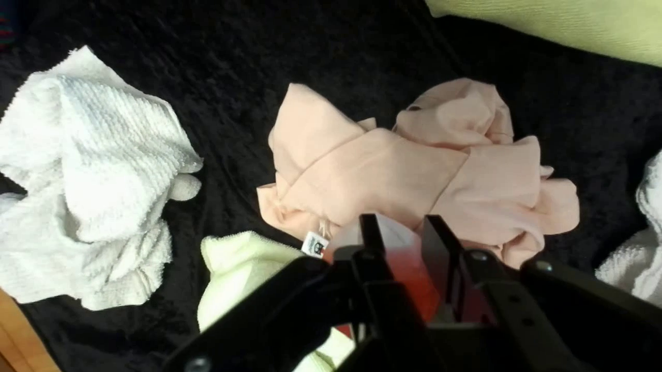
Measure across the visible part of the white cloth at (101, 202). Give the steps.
True span ≈ 23.3 cm
Edge pixels: (101, 61), (101, 309)
Span in pixels = 309 − 61 = 248 px
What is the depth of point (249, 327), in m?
0.092
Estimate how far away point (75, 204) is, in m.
0.314
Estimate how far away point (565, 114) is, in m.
0.281
